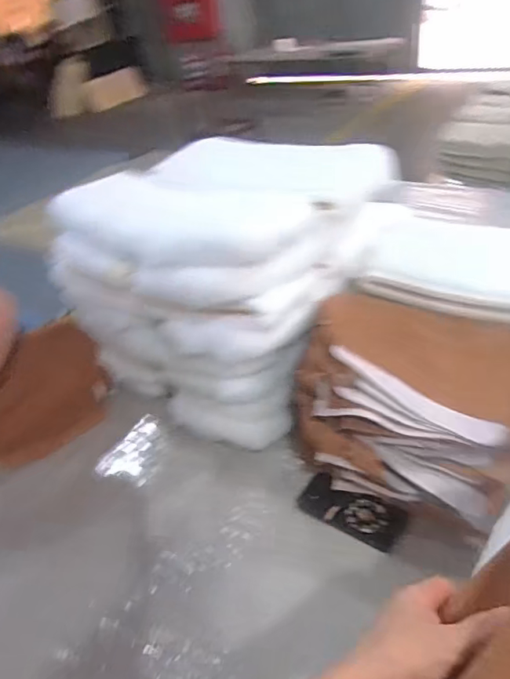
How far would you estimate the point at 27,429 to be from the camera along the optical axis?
1038 millimetres

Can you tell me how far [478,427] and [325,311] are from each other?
30.0 centimetres

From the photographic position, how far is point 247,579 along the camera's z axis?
0.767 meters

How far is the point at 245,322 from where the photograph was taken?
0.797 m

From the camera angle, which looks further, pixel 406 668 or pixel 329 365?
pixel 329 365

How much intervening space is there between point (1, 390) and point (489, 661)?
0.886m

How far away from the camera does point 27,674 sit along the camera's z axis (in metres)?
0.683

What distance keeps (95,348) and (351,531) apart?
610 millimetres

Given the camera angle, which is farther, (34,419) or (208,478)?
(34,419)

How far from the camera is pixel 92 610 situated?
741mm

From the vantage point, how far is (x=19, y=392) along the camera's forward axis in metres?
0.990

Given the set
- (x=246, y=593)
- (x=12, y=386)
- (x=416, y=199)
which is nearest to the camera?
(x=246, y=593)

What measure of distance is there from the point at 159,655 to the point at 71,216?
26.04 inches

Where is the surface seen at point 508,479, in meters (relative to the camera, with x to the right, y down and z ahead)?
(0.313, 0.173, 0.632)

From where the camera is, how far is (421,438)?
27.68 inches

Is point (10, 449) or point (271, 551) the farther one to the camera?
point (10, 449)

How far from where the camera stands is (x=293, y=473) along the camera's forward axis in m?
0.905

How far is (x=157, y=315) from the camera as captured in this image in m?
0.861

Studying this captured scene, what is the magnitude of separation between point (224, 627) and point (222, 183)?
76.7 centimetres

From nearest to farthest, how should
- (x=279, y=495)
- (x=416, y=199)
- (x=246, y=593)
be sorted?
(x=246, y=593) → (x=279, y=495) → (x=416, y=199)

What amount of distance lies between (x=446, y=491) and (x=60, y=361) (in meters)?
0.748

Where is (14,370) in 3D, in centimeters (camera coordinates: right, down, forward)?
(-45.2, 5.8, 95.9)

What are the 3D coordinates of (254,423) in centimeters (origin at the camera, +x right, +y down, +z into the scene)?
(-0.1, 15.4, 93.9)
